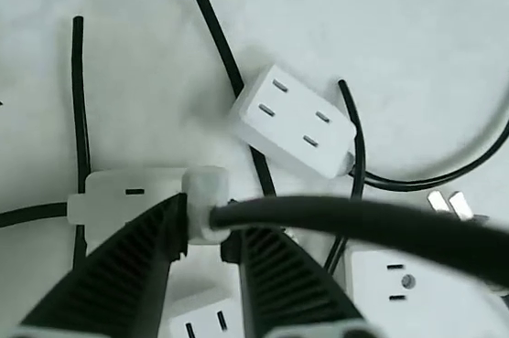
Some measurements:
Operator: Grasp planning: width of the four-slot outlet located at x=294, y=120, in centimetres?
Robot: 3.3 cm.
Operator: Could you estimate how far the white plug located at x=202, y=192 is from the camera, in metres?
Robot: 0.122 m.
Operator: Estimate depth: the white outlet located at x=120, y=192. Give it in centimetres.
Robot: 17.0 cm.
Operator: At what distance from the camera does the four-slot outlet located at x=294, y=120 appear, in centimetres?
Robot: 16.7 cm.
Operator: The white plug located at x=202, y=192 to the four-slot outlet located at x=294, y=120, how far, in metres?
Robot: 0.063 m.
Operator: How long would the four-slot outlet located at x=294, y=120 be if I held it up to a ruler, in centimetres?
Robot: 6.2 cm.
